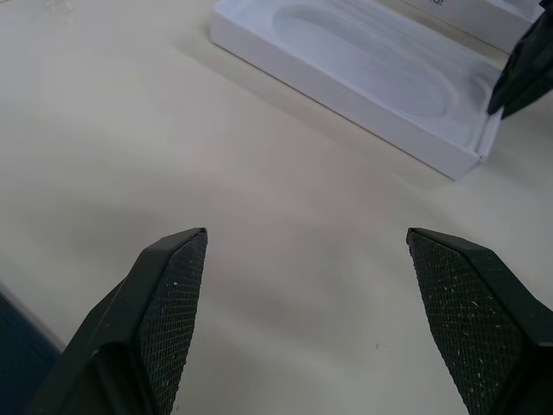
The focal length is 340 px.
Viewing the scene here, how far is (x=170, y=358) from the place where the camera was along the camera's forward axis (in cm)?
7.0

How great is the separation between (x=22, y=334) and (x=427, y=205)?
0.614ft

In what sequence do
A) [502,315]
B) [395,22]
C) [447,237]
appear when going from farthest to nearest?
[395,22] > [447,237] > [502,315]

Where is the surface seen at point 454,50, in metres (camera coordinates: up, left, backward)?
(0.114, -0.128, -0.242)

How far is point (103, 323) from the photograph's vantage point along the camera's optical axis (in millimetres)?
59

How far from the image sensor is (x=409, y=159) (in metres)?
0.200

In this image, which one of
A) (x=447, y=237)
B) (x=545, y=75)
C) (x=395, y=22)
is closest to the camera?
(x=447, y=237)

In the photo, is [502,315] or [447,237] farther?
[447,237]

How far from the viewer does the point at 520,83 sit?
18.0cm

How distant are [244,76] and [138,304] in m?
0.172

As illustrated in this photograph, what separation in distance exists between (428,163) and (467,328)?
14.6cm

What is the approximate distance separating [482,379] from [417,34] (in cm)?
24.6

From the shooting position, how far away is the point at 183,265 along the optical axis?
8.1 cm

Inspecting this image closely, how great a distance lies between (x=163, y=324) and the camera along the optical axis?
0.067 m

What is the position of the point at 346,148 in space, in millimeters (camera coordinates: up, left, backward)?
(34, -39, -192)

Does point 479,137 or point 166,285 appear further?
point 479,137

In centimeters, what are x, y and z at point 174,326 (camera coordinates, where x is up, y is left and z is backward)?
(-2.5, 2.2, -7.4)

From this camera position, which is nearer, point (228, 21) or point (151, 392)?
point (151, 392)

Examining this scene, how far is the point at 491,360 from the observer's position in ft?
0.208

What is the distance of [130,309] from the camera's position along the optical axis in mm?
61

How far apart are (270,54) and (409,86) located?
3.62 inches

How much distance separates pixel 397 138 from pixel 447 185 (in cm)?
3.9

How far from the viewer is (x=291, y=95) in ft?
0.668
